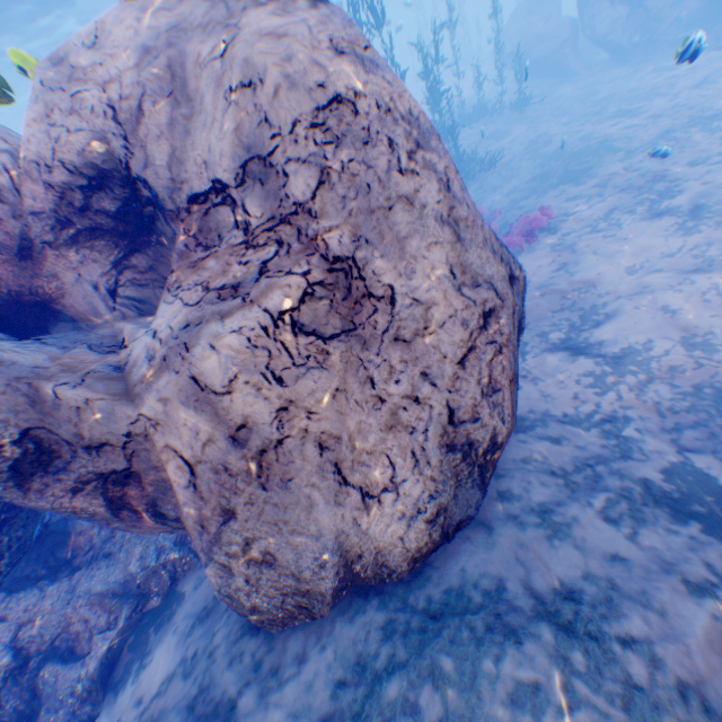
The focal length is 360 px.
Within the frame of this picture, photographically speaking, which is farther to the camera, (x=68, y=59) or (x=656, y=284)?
(x=656, y=284)

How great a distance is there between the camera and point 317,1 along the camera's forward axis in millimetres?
3346

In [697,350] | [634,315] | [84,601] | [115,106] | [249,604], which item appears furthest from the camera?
[634,315]

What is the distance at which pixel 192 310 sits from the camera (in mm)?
3395

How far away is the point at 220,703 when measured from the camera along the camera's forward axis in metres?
3.28

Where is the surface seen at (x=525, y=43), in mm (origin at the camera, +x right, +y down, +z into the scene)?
(10053, -19449, 22109)

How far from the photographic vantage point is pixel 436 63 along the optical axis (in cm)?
1463

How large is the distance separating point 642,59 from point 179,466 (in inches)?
1101

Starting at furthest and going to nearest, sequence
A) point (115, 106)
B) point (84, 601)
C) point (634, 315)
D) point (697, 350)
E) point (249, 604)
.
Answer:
point (634, 315) → point (697, 350) → point (84, 601) → point (115, 106) → point (249, 604)

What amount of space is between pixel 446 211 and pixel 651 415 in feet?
15.1

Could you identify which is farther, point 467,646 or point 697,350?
point 697,350

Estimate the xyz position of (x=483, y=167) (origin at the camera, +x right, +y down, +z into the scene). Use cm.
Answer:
(554, -876, 1634)

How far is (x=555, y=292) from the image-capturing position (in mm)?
8125

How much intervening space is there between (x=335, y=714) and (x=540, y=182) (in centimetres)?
1562

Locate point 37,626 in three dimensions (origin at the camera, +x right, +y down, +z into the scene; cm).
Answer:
(-455, 374, 509)

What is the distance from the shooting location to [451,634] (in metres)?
3.07

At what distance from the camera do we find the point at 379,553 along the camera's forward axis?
3.38 m

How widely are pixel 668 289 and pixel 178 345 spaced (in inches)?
344

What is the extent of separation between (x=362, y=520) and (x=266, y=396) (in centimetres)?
143

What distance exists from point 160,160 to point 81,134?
2.56ft

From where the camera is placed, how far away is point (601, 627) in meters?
2.96

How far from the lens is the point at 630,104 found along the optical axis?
14.9 meters

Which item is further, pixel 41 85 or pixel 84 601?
pixel 84 601
